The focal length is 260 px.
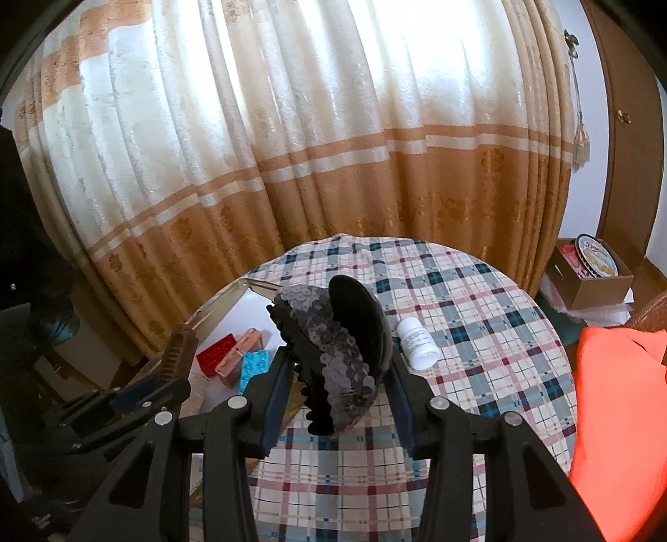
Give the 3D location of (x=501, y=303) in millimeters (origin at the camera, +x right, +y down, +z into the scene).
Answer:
(221, 22, 292)

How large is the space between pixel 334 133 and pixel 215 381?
54.0 centimetres

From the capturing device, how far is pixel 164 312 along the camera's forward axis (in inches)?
35.90

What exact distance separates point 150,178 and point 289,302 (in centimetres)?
74.3

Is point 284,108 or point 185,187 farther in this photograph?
point 185,187

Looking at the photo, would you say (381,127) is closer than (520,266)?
Yes

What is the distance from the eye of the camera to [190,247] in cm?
71.7

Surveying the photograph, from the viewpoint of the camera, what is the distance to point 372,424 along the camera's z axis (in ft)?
0.75

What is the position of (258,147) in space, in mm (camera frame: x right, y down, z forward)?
(-190, -343, 544)

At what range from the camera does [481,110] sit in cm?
49.8

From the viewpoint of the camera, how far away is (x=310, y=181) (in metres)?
0.58

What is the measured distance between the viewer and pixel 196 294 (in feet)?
2.56

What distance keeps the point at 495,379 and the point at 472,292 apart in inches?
5.42

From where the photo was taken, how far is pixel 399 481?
17.5 cm

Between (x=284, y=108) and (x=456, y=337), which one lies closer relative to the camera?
(x=456, y=337)

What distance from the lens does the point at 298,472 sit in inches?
7.80

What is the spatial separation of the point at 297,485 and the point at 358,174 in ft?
1.95

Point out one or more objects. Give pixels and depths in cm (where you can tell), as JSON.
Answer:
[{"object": "black sequined hair clip", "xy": [334, 355], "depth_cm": 10.3}, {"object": "checked table", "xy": [480, 334], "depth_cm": 27.2}, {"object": "cardboard box", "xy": [596, 293]}, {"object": "pink box", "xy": [235, 352], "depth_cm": 27.3}, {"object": "orange cloth", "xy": [617, 417]}]
